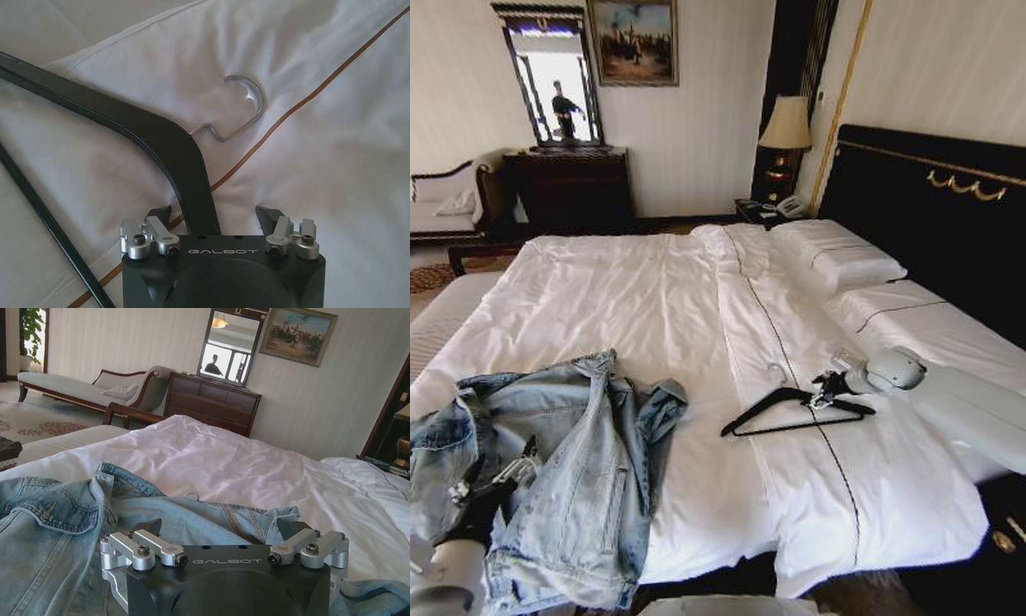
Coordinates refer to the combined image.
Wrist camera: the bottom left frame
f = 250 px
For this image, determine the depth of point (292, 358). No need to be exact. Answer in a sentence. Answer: The camera sees point (292, 358) at a depth of 326 centimetres.
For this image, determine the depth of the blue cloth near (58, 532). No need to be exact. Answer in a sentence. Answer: The camera sees the blue cloth near (58, 532) at a depth of 40 centimetres.
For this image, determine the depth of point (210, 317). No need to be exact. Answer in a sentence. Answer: The camera sees point (210, 317) at a depth of 326 centimetres.
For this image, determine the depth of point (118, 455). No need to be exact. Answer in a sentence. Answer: The camera sees point (118, 455) at a depth of 80 centimetres.
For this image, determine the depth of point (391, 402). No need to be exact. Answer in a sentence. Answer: The camera sees point (391, 402) at a depth of 309 centimetres.
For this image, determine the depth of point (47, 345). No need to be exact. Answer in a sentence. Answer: The camera sees point (47, 345) at a depth of 376 centimetres.
